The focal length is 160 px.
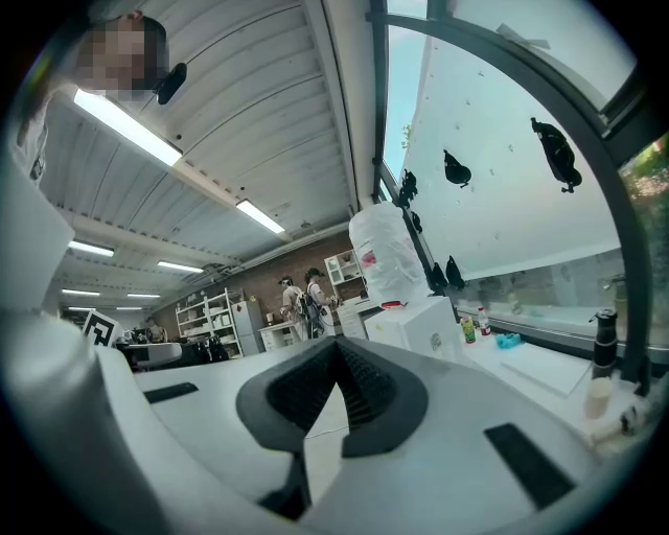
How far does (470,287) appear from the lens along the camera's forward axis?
1.118 meters

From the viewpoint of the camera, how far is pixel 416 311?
1.735 ft

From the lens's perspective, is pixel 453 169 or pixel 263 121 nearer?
pixel 453 169

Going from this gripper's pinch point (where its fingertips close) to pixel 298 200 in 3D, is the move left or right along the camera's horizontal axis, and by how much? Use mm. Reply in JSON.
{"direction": "left", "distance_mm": 757}

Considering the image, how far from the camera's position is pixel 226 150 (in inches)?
57.53

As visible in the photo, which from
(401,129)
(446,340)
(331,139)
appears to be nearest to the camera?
(446,340)

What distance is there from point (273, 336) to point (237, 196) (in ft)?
10.293

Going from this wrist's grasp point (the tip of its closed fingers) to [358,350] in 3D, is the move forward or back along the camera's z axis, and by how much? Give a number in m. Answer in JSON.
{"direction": "back", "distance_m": 0.019}

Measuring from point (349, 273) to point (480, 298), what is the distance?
2932 mm

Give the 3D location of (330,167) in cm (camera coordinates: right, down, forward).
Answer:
(-10.0, -155.4, 240.1)

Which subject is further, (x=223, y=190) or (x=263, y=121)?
(x=223, y=190)

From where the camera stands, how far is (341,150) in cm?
205.8

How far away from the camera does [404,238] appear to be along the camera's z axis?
2.068 ft

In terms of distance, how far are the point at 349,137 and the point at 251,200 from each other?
1.918 metres

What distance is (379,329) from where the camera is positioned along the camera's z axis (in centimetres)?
60.8

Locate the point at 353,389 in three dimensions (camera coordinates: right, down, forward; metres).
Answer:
(0.010, 0.079, 0.081)

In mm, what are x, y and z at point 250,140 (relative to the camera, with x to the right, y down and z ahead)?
(-1040, -1450, 1480)

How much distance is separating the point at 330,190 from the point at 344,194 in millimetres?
399

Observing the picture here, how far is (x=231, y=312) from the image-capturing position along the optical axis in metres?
3.661

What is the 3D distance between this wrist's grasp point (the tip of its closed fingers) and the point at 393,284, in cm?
53.7

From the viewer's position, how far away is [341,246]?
4246 millimetres

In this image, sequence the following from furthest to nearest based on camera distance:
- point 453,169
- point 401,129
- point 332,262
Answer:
point 332,262 → point 401,129 → point 453,169

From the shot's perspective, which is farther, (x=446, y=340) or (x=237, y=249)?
(x=237, y=249)

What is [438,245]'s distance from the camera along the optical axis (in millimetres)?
1379

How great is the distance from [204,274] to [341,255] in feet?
14.293

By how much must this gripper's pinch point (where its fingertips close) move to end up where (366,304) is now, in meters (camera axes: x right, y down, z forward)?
(0.600, 0.825, 2.964)

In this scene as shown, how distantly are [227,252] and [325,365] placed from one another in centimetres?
488.1
